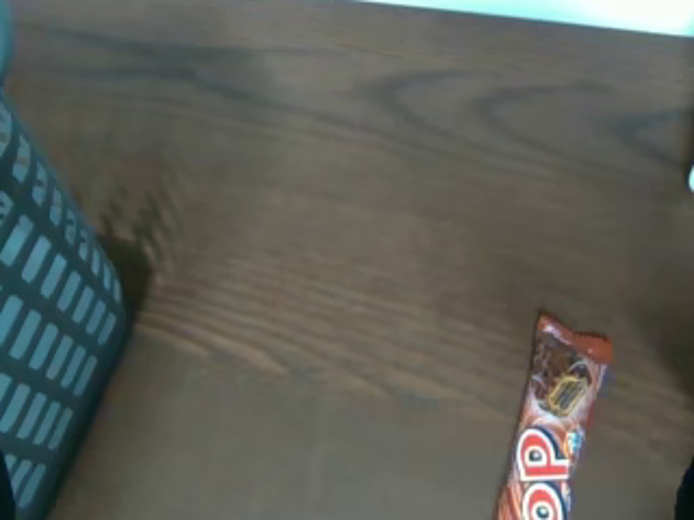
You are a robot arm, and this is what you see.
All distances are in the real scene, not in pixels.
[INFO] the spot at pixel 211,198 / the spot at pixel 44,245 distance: 8.1 inches
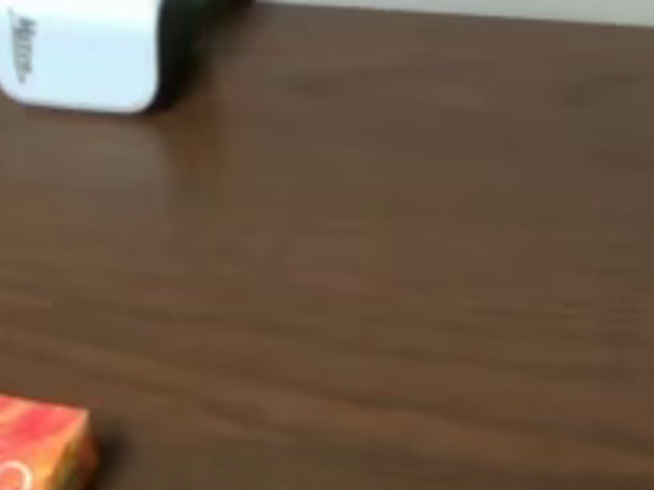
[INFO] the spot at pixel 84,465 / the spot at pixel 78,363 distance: 2.5 inches
